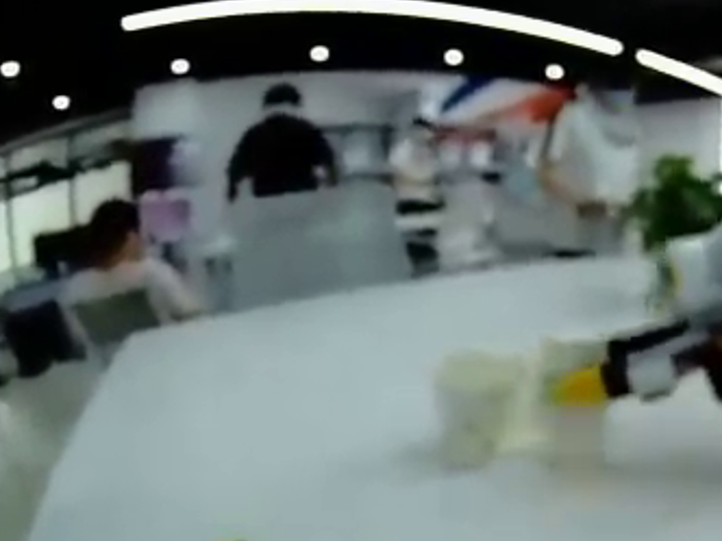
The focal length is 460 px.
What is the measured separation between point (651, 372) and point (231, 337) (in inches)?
29.67

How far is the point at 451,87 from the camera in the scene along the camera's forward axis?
17.722 feet

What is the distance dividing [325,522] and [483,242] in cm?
266.6

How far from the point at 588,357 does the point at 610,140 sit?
1443mm

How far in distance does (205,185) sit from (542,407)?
117.66 inches

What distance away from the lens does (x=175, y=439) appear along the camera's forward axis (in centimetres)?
49.1

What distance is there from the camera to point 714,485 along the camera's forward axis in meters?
0.262

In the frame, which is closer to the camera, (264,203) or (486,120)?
(264,203)

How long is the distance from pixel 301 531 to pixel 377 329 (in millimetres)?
510

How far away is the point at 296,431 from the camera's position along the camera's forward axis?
1.577 feet

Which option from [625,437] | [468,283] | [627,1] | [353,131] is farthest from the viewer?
[353,131]

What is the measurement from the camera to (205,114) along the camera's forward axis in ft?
15.495

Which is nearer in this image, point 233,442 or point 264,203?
point 233,442

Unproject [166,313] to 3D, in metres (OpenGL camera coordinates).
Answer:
(-0.774, -0.133, -1.703)

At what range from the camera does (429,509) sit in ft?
1.057

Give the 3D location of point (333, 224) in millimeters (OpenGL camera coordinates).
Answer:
(-72, 116, -1182)

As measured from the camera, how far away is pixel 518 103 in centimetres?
563.6

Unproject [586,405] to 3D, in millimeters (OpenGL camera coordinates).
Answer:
(166, -100, -306)

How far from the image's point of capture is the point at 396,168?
4.300m

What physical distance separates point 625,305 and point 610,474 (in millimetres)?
591

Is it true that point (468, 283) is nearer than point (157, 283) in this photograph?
Yes

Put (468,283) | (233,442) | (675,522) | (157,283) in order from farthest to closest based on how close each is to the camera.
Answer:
(157,283) → (468,283) → (233,442) → (675,522)

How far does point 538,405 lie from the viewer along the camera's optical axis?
0.339 metres
